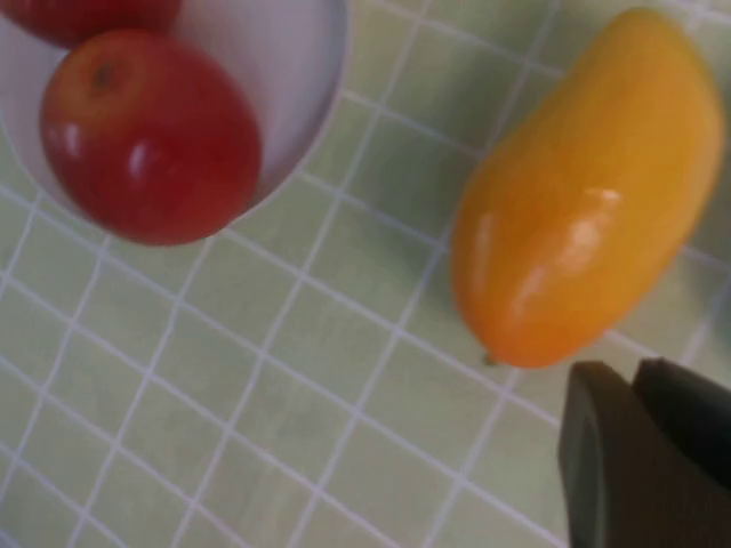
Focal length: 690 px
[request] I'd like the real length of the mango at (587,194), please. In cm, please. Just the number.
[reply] 10.6
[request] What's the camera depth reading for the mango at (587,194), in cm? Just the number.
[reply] 20.5
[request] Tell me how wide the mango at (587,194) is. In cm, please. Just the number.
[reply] 6.3
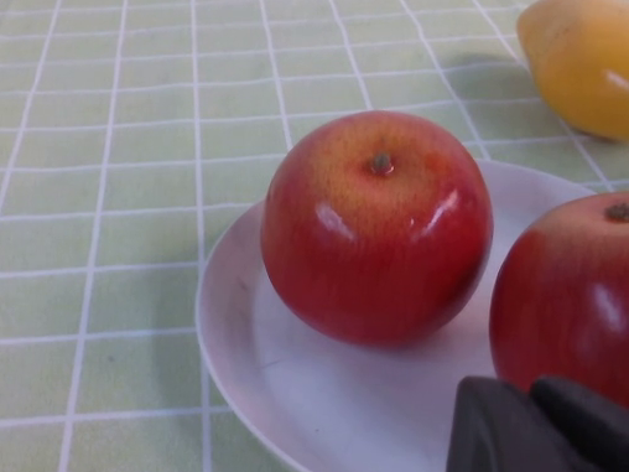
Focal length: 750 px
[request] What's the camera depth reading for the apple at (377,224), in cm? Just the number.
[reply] 23.2
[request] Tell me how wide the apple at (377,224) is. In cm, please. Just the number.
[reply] 7.5
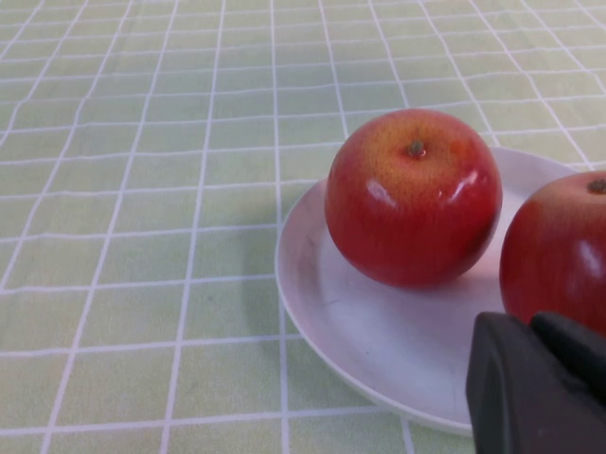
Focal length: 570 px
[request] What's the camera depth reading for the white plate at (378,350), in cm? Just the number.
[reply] 25.6
